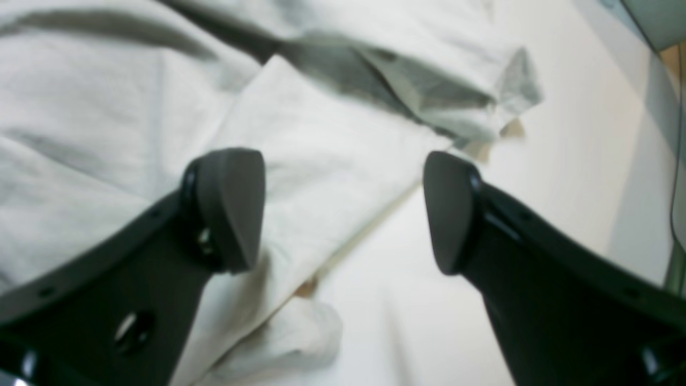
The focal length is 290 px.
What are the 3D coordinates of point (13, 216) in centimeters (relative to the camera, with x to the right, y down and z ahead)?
(-15.2, 1.1, 13.2)

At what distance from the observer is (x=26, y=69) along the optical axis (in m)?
0.142

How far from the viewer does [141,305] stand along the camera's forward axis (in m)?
0.061

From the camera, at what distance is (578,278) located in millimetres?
52

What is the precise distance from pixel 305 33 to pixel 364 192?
0.374 ft

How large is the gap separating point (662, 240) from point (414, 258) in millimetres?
326

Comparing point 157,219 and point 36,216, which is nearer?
point 157,219

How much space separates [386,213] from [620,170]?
29.1cm

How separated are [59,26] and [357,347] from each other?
24.4cm

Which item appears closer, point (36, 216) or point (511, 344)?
point (511, 344)

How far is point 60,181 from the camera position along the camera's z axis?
141 millimetres

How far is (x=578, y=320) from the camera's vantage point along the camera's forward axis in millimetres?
52

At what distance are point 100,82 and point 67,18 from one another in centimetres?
3.8

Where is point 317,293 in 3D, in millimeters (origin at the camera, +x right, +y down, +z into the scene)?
(-16, 61, 178)

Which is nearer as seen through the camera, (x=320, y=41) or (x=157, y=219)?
(x=157, y=219)

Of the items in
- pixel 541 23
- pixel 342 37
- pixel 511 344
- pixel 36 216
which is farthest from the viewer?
pixel 541 23

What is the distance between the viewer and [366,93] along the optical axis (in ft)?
0.719

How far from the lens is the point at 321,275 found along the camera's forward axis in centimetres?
18.1

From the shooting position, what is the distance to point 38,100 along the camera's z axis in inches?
5.60

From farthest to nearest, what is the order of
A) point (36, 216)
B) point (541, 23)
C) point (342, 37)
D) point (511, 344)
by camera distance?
point (541, 23), point (342, 37), point (36, 216), point (511, 344)

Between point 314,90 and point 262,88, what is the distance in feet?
0.119

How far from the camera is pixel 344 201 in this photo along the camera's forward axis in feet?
0.634

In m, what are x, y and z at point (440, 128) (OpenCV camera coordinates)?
(0.079, -0.053, 0.240)
